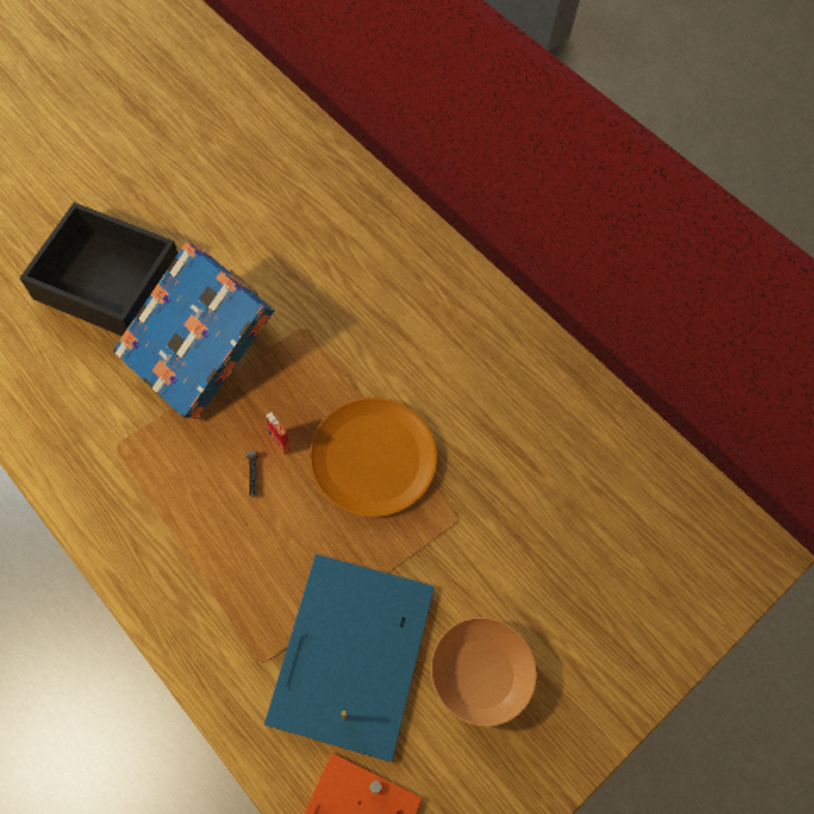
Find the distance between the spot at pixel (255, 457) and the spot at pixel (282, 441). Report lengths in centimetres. 5.2
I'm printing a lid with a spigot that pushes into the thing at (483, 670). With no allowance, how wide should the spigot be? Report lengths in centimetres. 11.8
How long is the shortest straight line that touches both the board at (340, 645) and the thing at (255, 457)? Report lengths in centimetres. 10.7
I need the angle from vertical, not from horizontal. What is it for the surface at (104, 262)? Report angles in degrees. 90
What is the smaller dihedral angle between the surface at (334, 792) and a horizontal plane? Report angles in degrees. 0
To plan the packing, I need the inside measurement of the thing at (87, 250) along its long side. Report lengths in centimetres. 14.9
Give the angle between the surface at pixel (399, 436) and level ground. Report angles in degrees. 0
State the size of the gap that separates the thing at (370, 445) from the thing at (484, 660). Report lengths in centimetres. 15.8
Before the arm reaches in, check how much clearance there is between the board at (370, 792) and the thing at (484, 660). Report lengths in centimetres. 9.4
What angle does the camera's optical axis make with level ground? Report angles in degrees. 65
